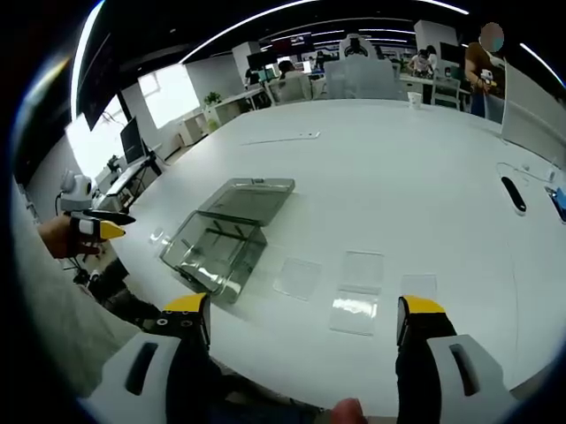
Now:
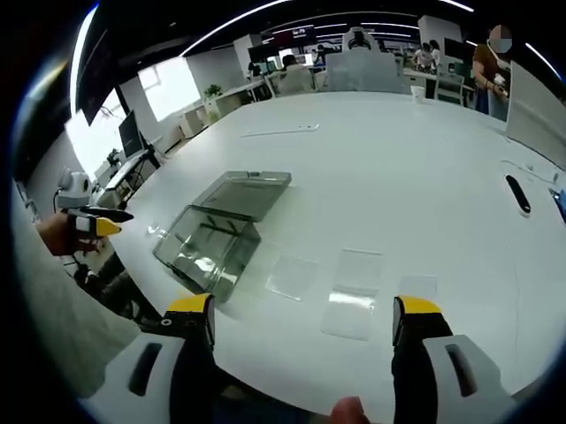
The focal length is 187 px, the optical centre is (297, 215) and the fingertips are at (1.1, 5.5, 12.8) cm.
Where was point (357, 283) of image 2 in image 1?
[361, 283]
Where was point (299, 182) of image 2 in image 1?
[302, 189]
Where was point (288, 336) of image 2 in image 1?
[296, 335]
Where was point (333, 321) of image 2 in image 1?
[339, 319]
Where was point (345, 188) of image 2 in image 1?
[346, 193]
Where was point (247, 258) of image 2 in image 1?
[254, 261]
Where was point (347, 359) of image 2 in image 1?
[353, 356]
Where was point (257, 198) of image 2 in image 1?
[263, 204]
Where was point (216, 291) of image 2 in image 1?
[224, 293]
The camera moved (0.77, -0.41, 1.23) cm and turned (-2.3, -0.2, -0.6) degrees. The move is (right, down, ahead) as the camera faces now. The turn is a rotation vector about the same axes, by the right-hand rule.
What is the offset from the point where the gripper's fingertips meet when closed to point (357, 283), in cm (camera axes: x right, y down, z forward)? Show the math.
Match in image 1: (361, 283)
Lens distortion: small
Corrected for the turn = (361, 283) rotated by (2.3, 0.2, 0.6) degrees = (360, 275)
Shift in y = 275 - 283 = -8 px, too small to triangulate
Depth ≈ 19.7 cm
Right of the camera ≈ 6.9 cm
Down from the camera ≈ 7.9 cm
From the fingertips = (right, down, depth) - fingertips = (6.9, 7.9, 19.7) - (1.1, 5.5, 12.8) = (5.8, 2.4, 6.9) cm
Between the fingers? no
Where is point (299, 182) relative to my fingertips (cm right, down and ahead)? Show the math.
Match in image 1: (302, 189)
Lens distortion: small
Corrected for the turn = (302, 189) rotated by (2.3, 0.2, 0.6) degrees = (303, 181)
Shift in x = 303 - 299 = 4 px, too small to triangulate
Depth ≈ 34.9 cm
Right of the camera = (x - centre x) · depth / focal length = (299 - 297) · 34.9 / 187 = 0.4 cm
Down from the camera = (y - centre y) · depth / focal length = (182 - 215) · 34.9 / 187 = -6.2 cm
From the fingertips = (right, down, depth) - fingertips = (0.4, -6.2, 34.9) - (1.1, 5.5, 12.8) = (-0.7, -11.7, 22.1) cm
Between the fingers? no
